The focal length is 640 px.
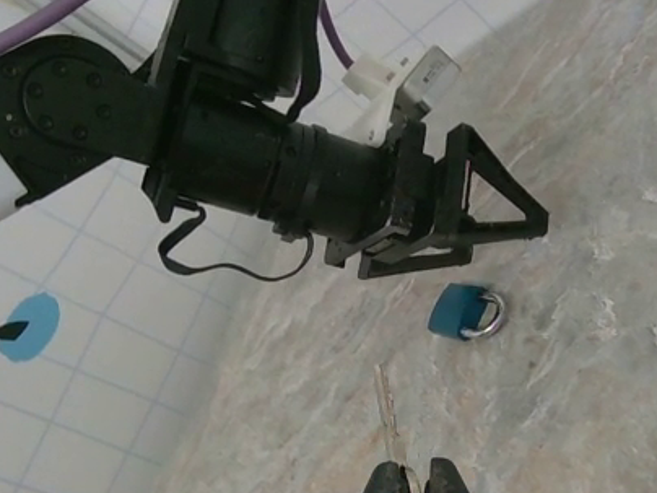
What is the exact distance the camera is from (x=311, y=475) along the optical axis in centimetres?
47.6

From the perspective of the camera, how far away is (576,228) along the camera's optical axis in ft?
1.235

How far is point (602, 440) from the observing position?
284mm

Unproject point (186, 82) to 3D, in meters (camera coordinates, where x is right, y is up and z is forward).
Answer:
(-0.066, 0.077, 0.309)

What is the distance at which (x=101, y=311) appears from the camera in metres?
0.815

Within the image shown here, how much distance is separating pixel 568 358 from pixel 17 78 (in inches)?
11.48

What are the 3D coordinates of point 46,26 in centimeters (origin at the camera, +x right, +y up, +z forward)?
(-11.0, 8.6, 26.5)

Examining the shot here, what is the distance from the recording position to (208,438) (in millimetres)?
675

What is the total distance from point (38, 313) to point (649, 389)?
695 millimetres

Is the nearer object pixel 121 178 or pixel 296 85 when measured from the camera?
pixel 296 85

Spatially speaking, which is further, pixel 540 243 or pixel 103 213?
pixel 103 213

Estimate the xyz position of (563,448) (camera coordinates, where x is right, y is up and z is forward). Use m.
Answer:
(0.116, -0.100, 0.300)

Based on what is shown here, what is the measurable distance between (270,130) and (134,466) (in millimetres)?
595

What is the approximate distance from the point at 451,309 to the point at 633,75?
200 mm

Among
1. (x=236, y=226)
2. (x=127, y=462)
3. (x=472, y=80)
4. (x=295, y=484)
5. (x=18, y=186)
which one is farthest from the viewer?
(x=236, y=226)

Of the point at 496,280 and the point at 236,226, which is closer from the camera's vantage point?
the point at 496,280

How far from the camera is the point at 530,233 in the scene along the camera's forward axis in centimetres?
35.1

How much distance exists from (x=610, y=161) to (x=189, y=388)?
0.632 meters

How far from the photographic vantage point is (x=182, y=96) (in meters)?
0.308

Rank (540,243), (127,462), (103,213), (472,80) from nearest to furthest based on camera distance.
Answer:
(540,243) < (472,80) < (127,462) < (103,213)

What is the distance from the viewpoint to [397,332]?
1.583 ft

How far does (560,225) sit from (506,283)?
0.167ft

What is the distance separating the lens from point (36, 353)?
0.764m
